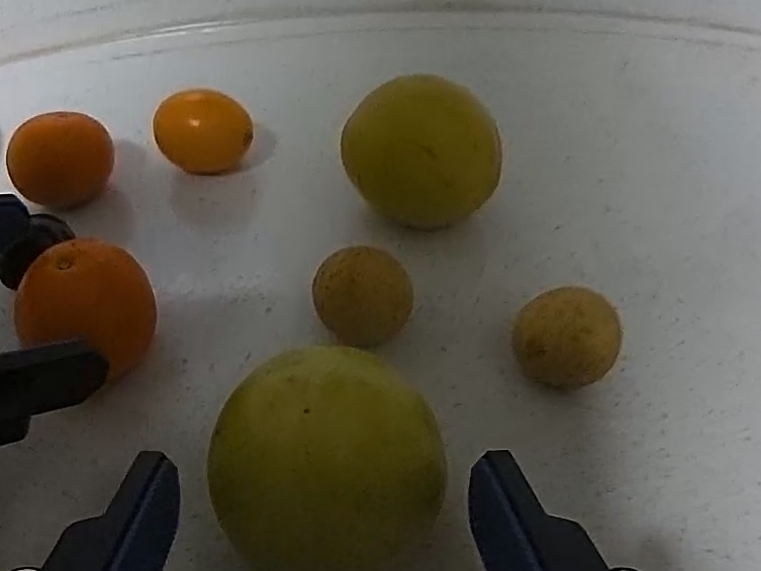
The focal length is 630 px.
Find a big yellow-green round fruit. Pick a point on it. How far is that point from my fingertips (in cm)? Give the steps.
Where the fingertips would meet: pixel (328, 464), depth ≈ 12.9 cm
Big yellow-green round fruit: pixel (327, 450), depth ≈ 10.1 cm
Ahead = object depth − fingertip depth = 10.1 − 12.9 = -2.8 cm
Right of the fingertips ≈ 0.0 cm
Down from the fingertips ≈ -1.0 cm
Distance = √(ahead² + right² + down²) = √((-2.8)² + 0.0² + (-1.0)²) = 3.0 cm
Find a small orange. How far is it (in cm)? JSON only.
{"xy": [59, 158], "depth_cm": 19.7}
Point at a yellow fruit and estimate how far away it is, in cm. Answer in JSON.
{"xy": [569, 331], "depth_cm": 13.9}
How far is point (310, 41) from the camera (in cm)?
30.4
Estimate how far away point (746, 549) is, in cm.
11.4
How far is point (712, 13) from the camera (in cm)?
31.9
